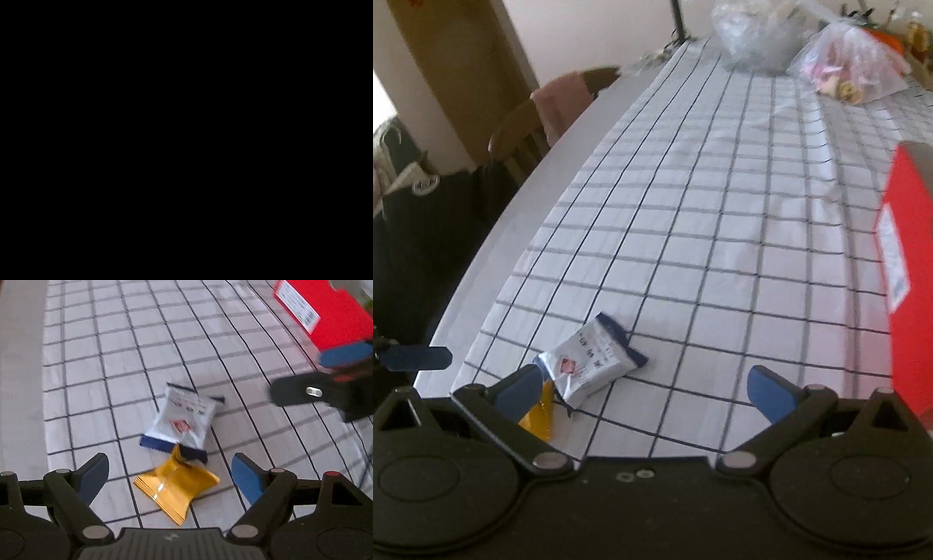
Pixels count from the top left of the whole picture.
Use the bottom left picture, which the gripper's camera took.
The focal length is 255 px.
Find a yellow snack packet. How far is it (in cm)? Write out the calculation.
Pixel: (176, 485)
Opposite edges: (156, 503), (191, 464)
Apparent span = √((191 - 156)² + (503 - 464)²) = 52 px
Physical span ≈ 4.5 cm
Distance from the camera = focal length · physical span / apparent span = 255 · 4.5 / 52 = 22.1 cm
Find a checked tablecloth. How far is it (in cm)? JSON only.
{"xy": [139, 323], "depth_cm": 33.4}
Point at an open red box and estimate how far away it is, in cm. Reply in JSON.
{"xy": [329, 306], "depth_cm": 29.4}
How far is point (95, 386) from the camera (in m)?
0.273
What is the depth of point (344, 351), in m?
0.182
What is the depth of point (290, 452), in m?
0.247
